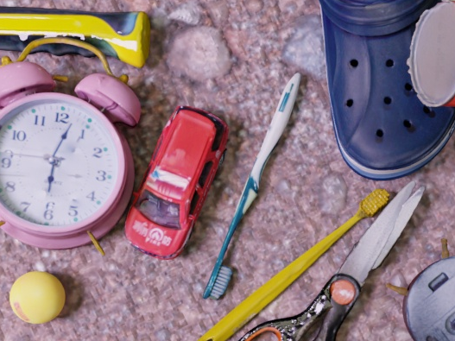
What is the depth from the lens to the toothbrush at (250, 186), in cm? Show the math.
Edge pixels: (299, 73), (212, 298)
Actual span across the line of sight ≈ 18.8 cm
Span in pixels = √((299 - 212)² + (298 - 73)²) = 241 px
Focal length ≈ 790 px
Distance from the camera = focal length × actual span / span in pixels = 790 × 18.8 / 241 = 61.6 cm
